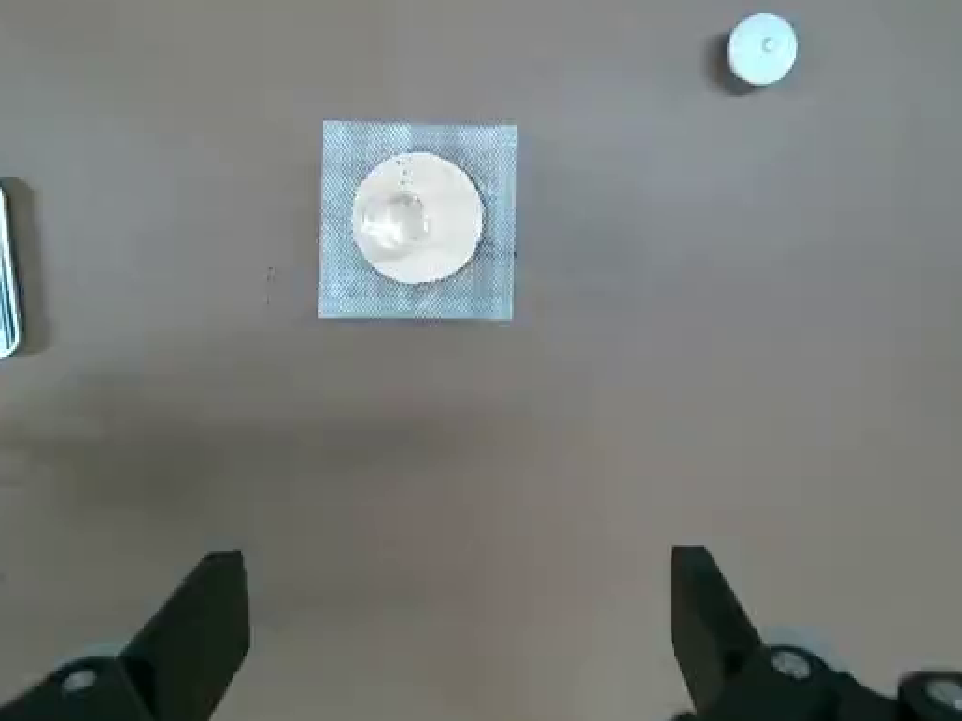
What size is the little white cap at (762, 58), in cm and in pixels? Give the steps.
True span ~ 5.2 cm
Endpoints: (762, 14), (762, 84)
Span in the image = 84 - 14 = 70 px
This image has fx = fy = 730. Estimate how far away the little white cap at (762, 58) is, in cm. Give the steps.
Depth = focal length * true span / span in the image = 730 * 5.2 / 70 = 54.2 cm
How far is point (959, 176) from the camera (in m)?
0.578
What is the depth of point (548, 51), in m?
0.575
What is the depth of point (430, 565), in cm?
61.8
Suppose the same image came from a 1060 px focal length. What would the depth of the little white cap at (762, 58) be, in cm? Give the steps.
Depth = focal length * true span / span in the image = 1060 * 5.2 / 70 = 78.7 cm
